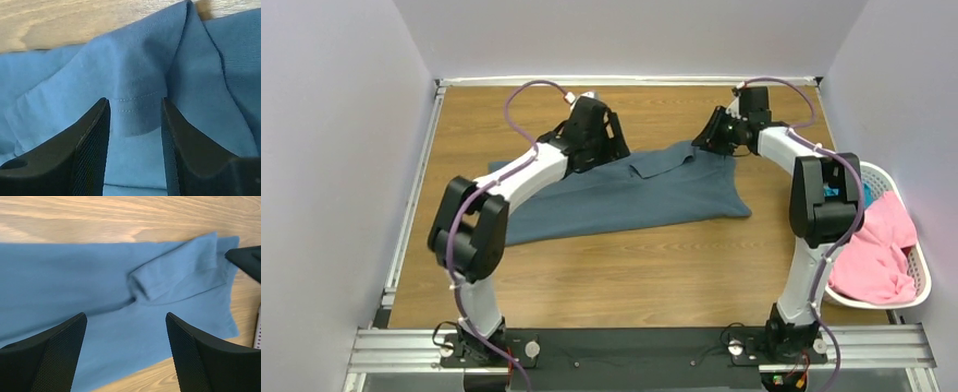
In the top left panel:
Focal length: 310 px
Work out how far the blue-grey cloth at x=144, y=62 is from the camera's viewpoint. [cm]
16.3 centimetres
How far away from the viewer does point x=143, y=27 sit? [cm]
16.4 centimetres
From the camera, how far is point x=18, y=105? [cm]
28.6 centimetres
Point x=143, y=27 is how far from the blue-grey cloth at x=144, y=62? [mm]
19 millimetres
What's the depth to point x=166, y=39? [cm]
16.4 centimetres
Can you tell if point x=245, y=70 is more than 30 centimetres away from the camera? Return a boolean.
False
